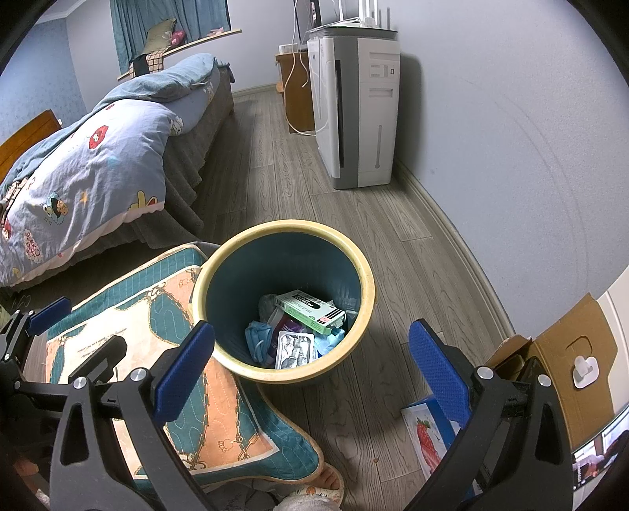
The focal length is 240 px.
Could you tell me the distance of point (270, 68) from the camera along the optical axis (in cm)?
216.1

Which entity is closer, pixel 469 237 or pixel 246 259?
pixel 246 259

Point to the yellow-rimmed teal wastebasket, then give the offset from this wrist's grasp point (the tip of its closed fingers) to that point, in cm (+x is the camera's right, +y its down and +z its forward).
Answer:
[356,271], offset (6.4, -1.7, 21.4)

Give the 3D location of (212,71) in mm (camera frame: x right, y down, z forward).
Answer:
(-545, -1024, 950)

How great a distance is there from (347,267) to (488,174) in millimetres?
412

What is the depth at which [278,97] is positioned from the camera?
200.5cm

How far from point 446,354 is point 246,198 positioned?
0.92 m

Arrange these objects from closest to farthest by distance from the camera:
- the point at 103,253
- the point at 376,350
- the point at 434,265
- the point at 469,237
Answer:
the point at 376,350 → the point at 469,237 → the point at 434,265 → the point at 103,253

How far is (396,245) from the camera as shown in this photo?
2.282 ft

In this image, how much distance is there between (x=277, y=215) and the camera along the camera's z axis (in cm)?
82.1

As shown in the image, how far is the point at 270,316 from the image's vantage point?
1.579 feet

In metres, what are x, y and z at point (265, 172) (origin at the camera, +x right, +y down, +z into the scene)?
(-0.202, -0.378, 1.019)

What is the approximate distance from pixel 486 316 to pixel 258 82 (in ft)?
10.06

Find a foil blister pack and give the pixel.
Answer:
[295,348]

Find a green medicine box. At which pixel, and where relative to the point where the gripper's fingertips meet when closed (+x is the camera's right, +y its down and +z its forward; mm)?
[311, 307], offset (-1, 59, 330)

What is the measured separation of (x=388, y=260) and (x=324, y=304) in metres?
0.28

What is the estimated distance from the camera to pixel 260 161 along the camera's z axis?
3.593 feet

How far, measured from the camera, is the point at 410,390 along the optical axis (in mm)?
436

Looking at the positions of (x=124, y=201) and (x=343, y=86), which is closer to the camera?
(x=124, y=201)

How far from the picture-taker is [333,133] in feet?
2.35
